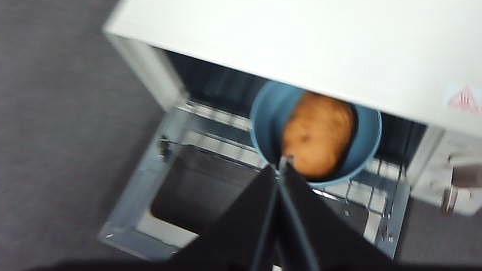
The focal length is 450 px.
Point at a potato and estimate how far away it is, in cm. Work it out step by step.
Location: (319, 126)
Opposite edges: (288, 119), (344, 149)
Span in pixels = sqrt((344 - 288)**2 + (149 - 119)**2) = 64 px
Real span ~ 5.8 cm
Depth = focal length * real span / span in pixels = 450 * 5.8 / 64 = 40.8 cm
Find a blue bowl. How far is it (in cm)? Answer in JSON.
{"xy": [275, 103], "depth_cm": 43.7}
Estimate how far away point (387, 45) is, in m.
0.360
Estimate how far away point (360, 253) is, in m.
0.082
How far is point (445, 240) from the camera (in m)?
0.481
